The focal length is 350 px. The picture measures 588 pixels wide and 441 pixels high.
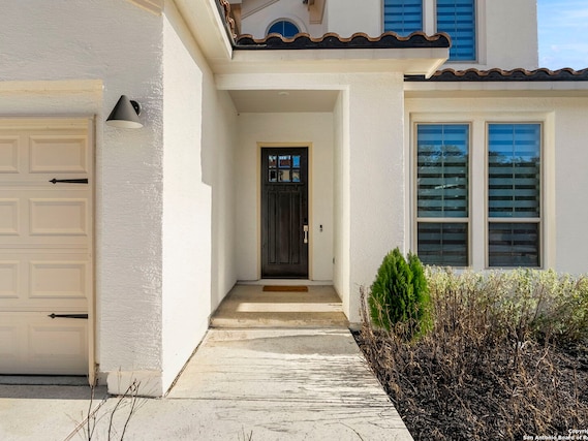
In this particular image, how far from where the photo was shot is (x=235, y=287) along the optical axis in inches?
267

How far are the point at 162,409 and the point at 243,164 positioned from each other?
5.20 metres

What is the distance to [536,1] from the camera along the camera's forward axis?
7.42 m

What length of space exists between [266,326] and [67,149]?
3.25 metres

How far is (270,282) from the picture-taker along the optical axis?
7.22m

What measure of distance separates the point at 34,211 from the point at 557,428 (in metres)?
5.08

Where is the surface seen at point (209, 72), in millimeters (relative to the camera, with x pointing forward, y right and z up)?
(4869, -1192, 2072)

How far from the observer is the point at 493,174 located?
6161 mm

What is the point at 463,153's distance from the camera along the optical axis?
615 cm

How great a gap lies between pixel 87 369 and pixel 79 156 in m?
2.20

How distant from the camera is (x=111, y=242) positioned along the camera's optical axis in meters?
3.16

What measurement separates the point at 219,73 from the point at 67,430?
15.0 ft

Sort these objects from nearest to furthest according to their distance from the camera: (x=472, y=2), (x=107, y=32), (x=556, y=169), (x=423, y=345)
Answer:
(x=107, y=32), (x=423, y=345), (x=556, y=169), (x=472, y=2)

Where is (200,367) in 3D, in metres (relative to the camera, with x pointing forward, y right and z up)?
(3.79, -1.02, -1.60)

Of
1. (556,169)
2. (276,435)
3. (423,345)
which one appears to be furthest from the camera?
(556,169)

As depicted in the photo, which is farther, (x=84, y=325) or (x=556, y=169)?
(x=556, y=169)

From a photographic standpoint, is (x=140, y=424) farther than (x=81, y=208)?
No

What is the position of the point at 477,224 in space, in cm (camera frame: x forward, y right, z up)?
(611, 314, -7)

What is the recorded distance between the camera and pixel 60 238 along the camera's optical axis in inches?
139

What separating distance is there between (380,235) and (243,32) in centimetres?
702

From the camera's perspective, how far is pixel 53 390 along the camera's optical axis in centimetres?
326

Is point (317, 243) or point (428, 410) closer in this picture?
point (428, 410)

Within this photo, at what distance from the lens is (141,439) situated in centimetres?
261
